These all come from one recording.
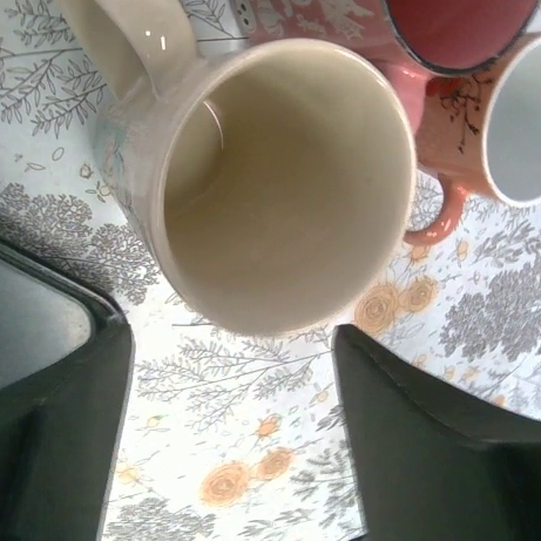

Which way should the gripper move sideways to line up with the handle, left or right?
right

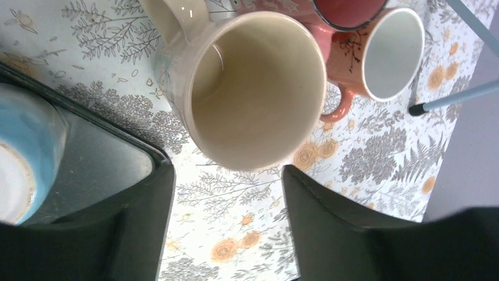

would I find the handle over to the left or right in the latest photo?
right

